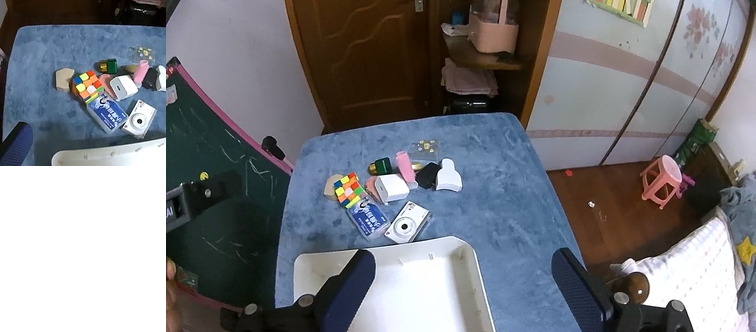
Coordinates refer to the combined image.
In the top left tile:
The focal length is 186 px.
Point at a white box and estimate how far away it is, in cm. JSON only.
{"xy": [123, 87], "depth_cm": 43.8}
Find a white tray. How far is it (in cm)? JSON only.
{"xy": [93, 159], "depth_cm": 37.9}
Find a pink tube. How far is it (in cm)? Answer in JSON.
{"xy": [141, 70], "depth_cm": 43.6}
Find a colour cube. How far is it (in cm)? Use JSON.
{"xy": [86, 82], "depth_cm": 42.4}
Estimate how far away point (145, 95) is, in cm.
49.1
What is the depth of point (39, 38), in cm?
53.7
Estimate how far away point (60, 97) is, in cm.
45.0
